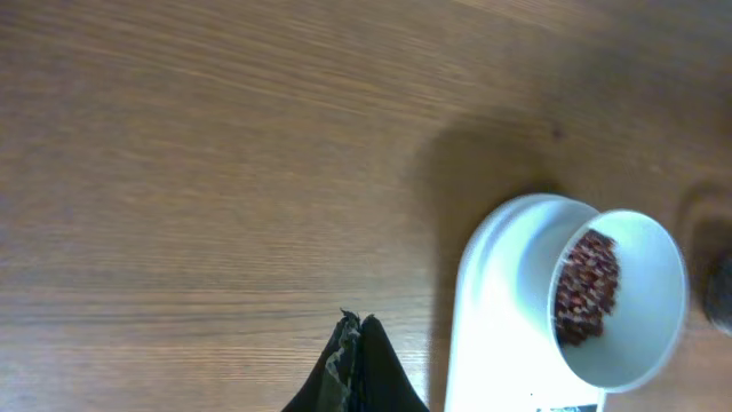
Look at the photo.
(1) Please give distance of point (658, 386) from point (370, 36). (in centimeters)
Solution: ~44.1 cm
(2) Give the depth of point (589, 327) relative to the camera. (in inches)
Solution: ~11.4 in
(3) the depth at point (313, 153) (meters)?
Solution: ~0.270 m
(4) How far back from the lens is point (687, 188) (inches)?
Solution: ~15.1 in
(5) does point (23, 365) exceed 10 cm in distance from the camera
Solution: Yes
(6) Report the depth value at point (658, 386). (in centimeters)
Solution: ~37.6 cm
